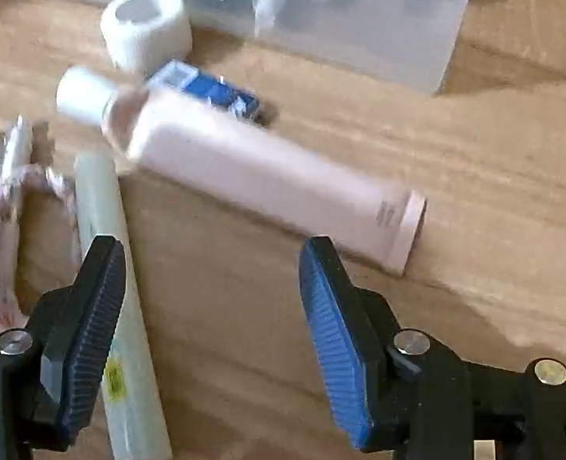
**Question:** Where along the depth axis is point (132, 100), counting from the camera, in centimetres? Number only.
**Answer:** 16.9

**Question:** Would point (84, 106) be more than 8.9 centimeters from the camera in this shot? Answer yes or no.
**Answer:** Yes

**Question:** Give me the range from the camera to point (187, 21). Answer in centimetres. Number only.
**Answer:** 19.6

**Question:** How far off is point (34, 299) from point (84, 106), in centimetres? Number only.
**Answer:** 7.6

**Question:** which one is more distant point (34, 299) or point (5, 3)
**Answer:** point (5, 3)

**Question:** Find the distance between point (534, 328) and the camera. Answer in centimetres. Number only.
**Answer:** 14.3

